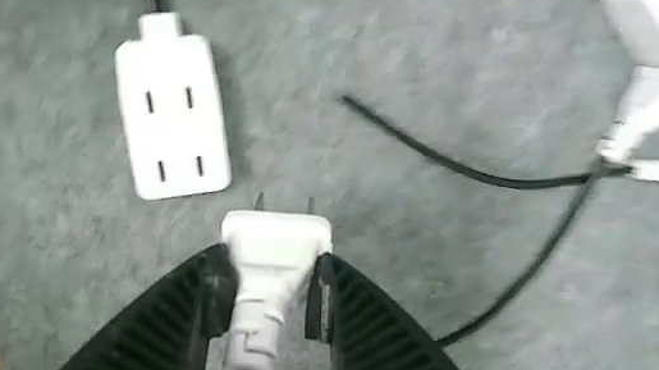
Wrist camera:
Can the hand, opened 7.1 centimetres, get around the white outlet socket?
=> yes
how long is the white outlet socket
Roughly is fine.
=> 6 centimetres
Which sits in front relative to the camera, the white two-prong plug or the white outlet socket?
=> the white two-prong plug
